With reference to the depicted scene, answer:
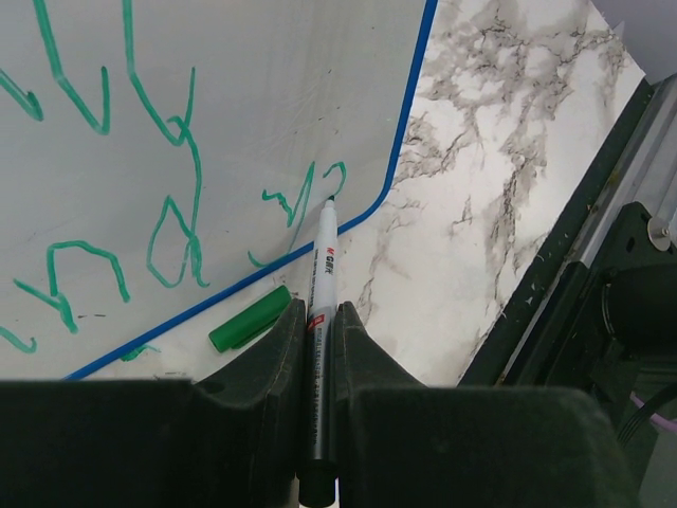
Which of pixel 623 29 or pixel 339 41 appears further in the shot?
pixel 623 29

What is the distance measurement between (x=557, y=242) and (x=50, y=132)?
33.8cm

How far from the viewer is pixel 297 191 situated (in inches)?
6.92

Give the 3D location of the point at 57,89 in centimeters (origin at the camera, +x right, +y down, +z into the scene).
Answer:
(-6.3, -3.8, 9.2)

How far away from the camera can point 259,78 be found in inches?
4.97

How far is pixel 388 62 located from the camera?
16.2 cm

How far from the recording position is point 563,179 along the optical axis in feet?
1.05

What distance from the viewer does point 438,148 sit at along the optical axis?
0.27 meters

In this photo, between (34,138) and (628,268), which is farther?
(628,268)

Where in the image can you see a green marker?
(322, 265)

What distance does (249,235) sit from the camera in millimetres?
174

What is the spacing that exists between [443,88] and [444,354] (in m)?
0.18

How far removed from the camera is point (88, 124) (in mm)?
101

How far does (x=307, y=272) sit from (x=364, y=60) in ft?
0.36

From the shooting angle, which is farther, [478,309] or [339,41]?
[478,309]

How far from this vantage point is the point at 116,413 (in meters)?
0.03

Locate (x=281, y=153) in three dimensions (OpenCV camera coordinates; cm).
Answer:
(-2.2, -3.9, 15.4)

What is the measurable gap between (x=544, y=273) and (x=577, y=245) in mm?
45
